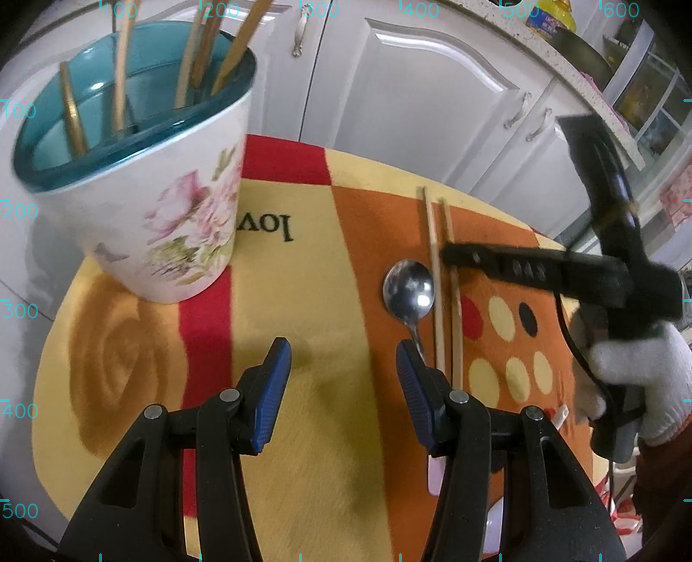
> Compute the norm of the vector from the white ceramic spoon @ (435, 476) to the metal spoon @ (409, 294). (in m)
0.121m
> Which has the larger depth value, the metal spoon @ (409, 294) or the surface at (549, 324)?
the surface at (549, 324)
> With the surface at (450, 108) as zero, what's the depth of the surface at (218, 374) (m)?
-0.291m
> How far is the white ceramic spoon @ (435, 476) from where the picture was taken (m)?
0.127m
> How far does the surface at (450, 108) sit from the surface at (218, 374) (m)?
0.567m
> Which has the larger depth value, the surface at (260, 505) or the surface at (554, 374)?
the surface at (554, 374)
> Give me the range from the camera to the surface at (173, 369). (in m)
0.123m
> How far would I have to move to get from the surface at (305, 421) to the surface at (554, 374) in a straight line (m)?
0.231m
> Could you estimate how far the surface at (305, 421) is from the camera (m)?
0.131m
